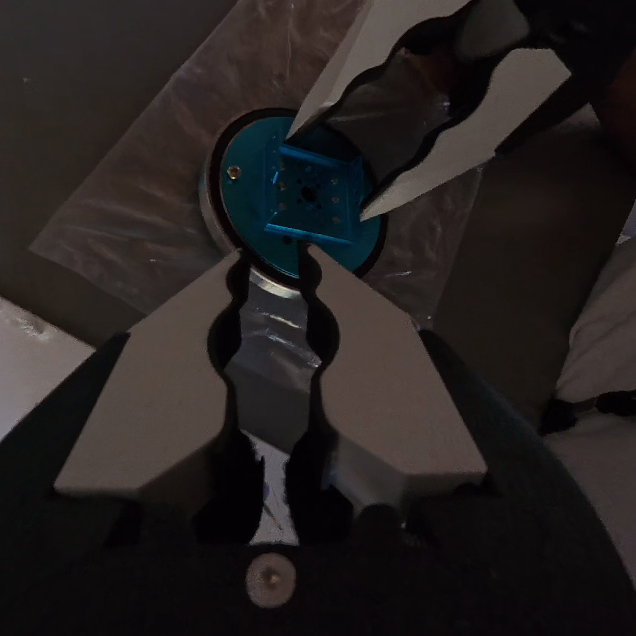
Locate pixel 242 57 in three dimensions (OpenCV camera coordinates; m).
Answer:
(-0.040, -0.134, 0.201)

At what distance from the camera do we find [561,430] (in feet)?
0.829

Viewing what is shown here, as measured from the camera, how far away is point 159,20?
0.183 meters

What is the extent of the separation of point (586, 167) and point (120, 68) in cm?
32.7

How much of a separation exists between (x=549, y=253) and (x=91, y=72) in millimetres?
285

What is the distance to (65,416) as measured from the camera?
0.236 feet

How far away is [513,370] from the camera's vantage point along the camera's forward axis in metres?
0.255

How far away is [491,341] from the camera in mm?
250

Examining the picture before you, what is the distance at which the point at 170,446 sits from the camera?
69 millimetres

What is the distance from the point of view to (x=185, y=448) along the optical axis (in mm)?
69

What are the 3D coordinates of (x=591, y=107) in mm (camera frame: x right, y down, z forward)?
(201, -159, 322)

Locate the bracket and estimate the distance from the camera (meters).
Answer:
[313,195], 0.186 meters

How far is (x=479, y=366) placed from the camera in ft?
0.794
